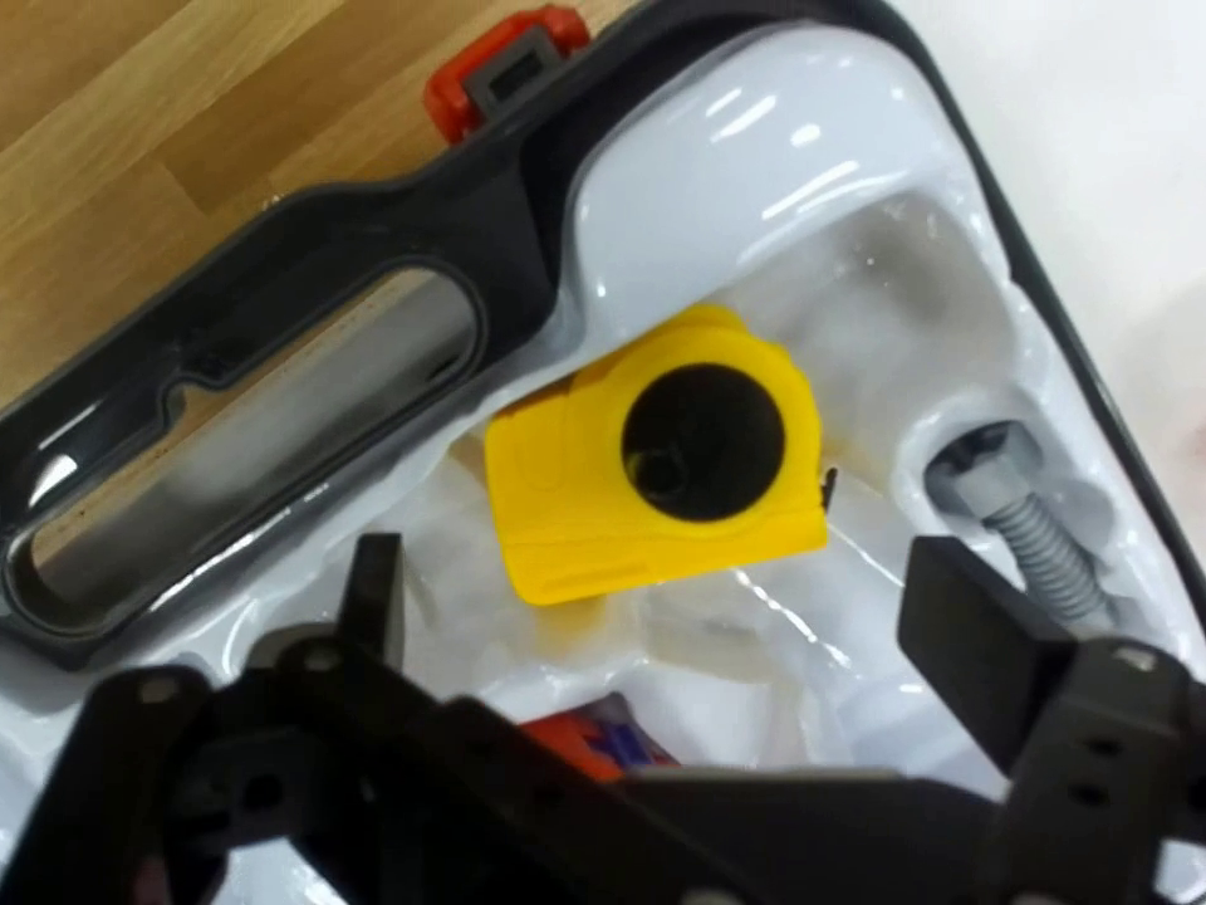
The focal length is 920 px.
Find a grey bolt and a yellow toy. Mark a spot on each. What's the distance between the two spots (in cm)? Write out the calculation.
Grey bolt: pixel (979, 475), depth ≈ 16.8 cm
Yellow toy: pixel (655, 456), depth ≈ 16.5 cm
Offset across the image ≈ 6.0 cm
Depth offset = 16.8 − 16.5 = 0.3 cm
Straight-line distance = √(offset across the image² + depth offset²) = √(6.0² + 0.3²) = 6.0 cm
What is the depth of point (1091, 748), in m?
0.091
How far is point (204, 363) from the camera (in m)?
0.159
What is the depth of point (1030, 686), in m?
0.126
